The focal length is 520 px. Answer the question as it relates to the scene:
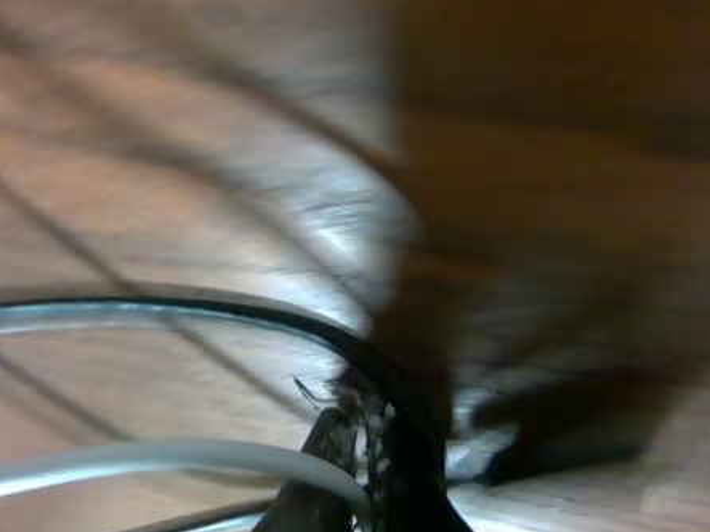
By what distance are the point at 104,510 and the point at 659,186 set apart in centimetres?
16.6

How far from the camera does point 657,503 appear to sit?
3.58 inches

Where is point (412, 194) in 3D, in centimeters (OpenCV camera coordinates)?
(0.8, -1.0, 7.3)

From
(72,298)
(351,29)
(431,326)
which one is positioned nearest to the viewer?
(351,29)

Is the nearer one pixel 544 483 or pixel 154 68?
pixel 154 68

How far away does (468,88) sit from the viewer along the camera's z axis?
0.063 meters

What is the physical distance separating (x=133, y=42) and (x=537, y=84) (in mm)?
54

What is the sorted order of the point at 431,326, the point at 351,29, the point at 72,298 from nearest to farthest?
1. the point at 351,29
2. the point at 431,326
3. the point at 72,298

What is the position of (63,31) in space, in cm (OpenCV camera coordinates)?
(-4.2, -3.4, 7.4)

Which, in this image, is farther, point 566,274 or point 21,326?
point 21,326

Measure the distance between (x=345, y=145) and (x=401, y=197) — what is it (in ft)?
0.035

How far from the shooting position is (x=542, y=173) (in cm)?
6.6

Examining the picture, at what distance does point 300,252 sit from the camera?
8.3cm

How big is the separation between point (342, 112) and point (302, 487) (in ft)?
0.163

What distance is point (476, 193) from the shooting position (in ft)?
0.230

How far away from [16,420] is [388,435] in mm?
110

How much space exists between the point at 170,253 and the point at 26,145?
30 mm

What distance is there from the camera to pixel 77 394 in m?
0.123

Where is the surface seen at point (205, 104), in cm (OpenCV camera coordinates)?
(-2.1, -2.3, 7.4)

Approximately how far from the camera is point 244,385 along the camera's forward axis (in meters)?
0.104

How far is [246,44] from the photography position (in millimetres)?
68

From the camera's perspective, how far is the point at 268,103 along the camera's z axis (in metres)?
0.071
